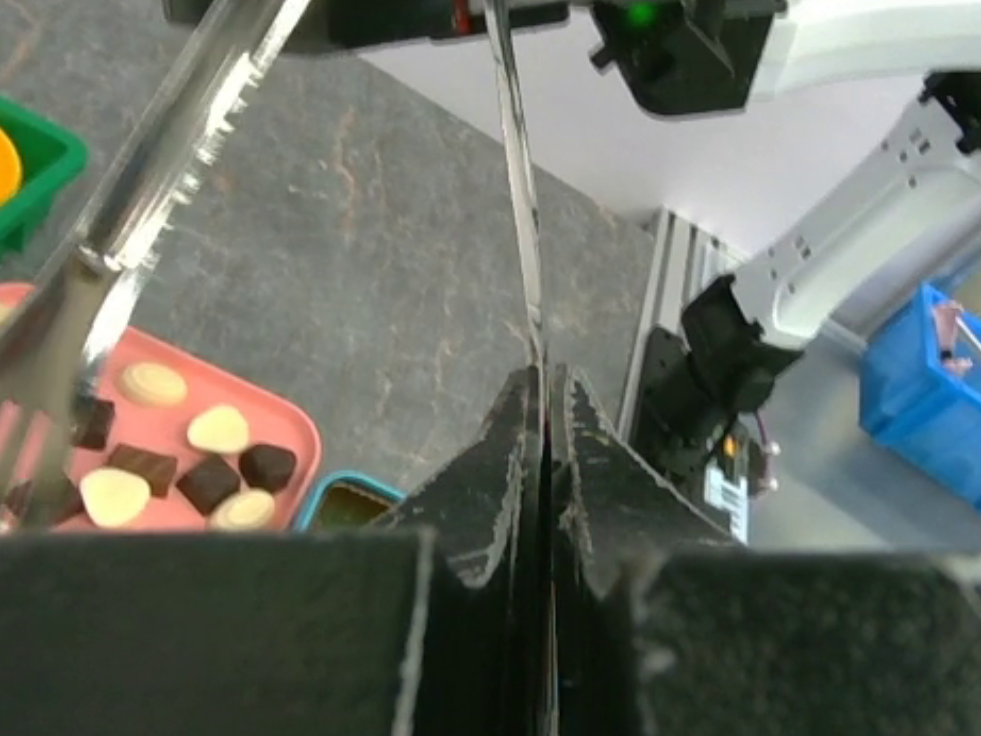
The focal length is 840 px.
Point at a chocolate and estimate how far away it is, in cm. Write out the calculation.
Pixel: (269, 464)
Edges: (242, 457), (291, 475)
Apparent span = √((291 − 242)² + (475 − 457)²) = 52 px
Real span ≈ 3.1 cm
Depth = focal length × real span / apparent span = 840 × 3.1 / 52 = 50.1 cm
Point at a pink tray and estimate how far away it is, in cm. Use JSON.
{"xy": [277, 422], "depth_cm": 52.5}
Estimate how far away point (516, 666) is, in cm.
5.2
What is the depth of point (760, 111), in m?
0.873
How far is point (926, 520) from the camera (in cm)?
81.4
